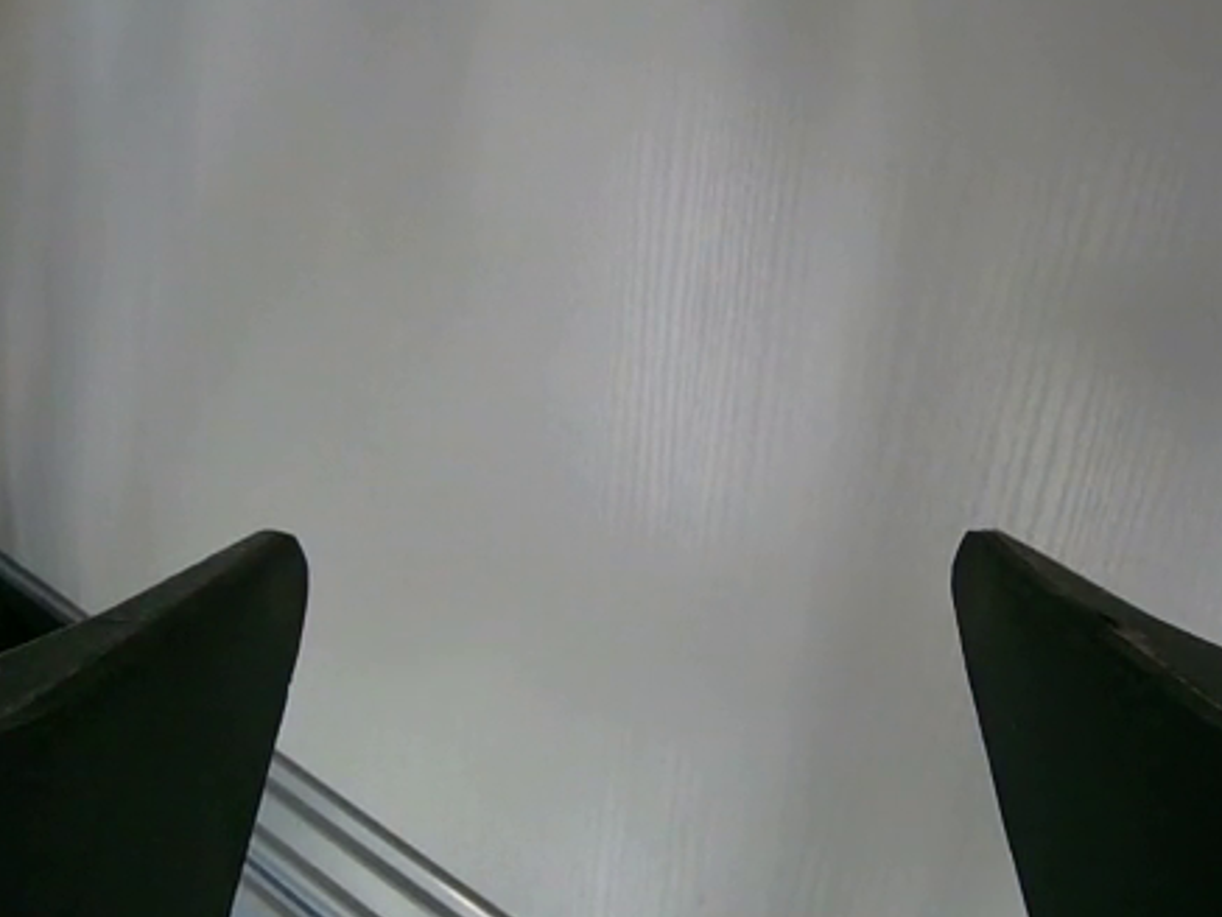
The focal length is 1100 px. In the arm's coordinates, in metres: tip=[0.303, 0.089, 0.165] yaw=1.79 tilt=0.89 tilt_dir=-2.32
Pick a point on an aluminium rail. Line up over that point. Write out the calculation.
Aluminium rail: at (404, 901)
Going straight down, the gripper lands at: (988, 401)
Error right in the image ≈ -0.232 m
Error up in the image ≈ -0.238 m
Image right, in the arm's axes = (cos(yaw), sin(yaw)) = (cos(1.79), sin(1.79)) = (-0.217, 0.976)
Image up, in the arm's axes = (-sin(yaw), cos(yaw)) = (-0.976, -0.217)
Move = error right × image right + error up × image up = -0.232 × (-0.217, 0.976) + (-0.238) × (-0.976, -0.217) = (0.283, -0.175) m
New position = tip + move = (0.303, 0.089) + (0.283, -0.175) = (0.586, -0.086) m
Distance to move = √(0.283² + (-0.175)²) = 0.333 m
Lined up before the move (within 0.02 m)? 0.333 ≥ 0.02, so no
